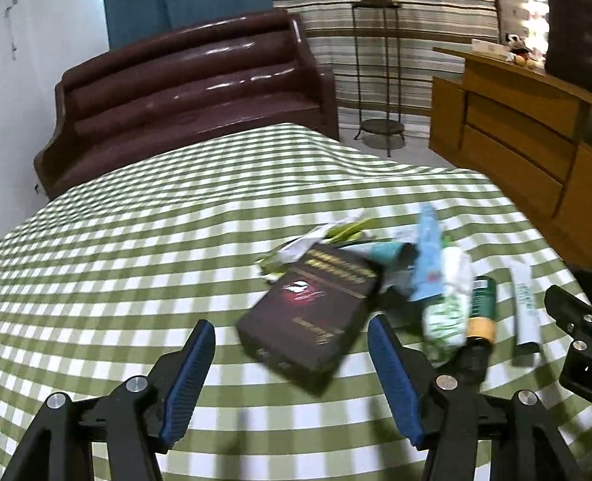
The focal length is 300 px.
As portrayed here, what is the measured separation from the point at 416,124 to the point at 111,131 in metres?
2.091

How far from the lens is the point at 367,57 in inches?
65.06

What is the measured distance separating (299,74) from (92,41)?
1716mm

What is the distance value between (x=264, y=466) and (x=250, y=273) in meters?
0.146

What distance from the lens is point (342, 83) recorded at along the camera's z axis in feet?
6.275

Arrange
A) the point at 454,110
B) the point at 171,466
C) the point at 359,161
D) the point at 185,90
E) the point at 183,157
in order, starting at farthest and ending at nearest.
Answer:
1. the point at 185,90
2. the point at 454,110
3. the point at 183,157
4. the point at 359,161
5. the point at 171,466

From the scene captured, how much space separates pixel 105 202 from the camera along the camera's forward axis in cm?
40.6

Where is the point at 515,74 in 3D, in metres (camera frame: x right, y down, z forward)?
(0.912, -0.699, 0.837)

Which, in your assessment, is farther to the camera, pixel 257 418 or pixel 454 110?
pixel 454 110

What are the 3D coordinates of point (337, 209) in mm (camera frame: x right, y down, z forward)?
(40, -29, 283)

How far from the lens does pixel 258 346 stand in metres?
0.160

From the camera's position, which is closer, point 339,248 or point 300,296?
point 300,296

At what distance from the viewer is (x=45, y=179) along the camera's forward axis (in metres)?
1.299

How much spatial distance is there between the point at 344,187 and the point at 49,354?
332mm

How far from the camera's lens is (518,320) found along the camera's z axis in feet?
0.482

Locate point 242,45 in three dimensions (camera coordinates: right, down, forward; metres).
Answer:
(-0.359, -1.350, 1.720)

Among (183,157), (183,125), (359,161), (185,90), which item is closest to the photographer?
(359,161)

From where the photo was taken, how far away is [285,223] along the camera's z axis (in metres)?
0.275

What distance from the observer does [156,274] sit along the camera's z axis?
0.243 meters

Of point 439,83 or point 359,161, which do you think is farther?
point 439,83

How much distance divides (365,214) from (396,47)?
184.2 centimetres

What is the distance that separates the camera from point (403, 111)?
1.809 meters

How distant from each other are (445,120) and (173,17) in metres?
1.965
